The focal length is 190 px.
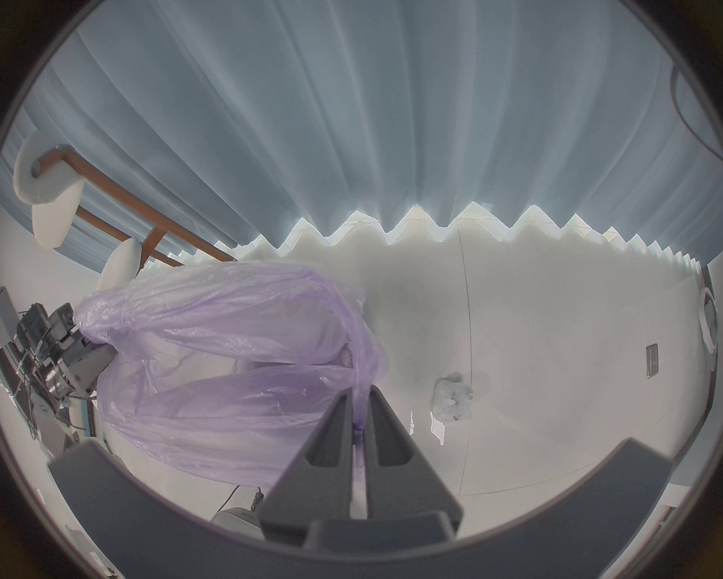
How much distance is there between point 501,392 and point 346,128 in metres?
0.676

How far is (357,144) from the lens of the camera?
0.337 m

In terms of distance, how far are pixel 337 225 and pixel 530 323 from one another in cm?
62.6

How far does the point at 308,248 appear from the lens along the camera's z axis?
65.0 centimetres

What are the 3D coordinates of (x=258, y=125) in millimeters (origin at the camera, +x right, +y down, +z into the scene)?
(-188, -308, 269)

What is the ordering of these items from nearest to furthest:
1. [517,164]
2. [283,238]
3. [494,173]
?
[517,164] → [494,173] → [283,238]

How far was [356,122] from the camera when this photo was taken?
0.279m

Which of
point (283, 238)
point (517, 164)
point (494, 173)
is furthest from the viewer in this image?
point (283, 238)

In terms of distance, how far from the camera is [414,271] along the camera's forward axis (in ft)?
1.740

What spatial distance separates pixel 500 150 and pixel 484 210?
8.72 inches

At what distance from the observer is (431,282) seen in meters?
0.508

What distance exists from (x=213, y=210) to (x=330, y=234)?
0.393 m

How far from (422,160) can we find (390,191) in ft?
0.356

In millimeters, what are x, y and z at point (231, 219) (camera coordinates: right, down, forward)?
(-438, -247, 575)

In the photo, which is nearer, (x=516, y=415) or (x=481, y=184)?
(x=516, y=415)

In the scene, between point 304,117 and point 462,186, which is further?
point 462,186

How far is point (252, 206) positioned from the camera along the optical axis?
1.641 feet

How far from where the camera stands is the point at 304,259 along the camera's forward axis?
0.640m

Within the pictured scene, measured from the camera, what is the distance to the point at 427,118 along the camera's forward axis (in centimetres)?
28.5

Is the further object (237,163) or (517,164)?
(237,163)

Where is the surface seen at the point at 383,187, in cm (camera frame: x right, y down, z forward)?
(5.4, -23.0, 40.4)

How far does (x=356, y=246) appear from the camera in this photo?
0.605m

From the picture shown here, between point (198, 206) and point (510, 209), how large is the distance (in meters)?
0.904
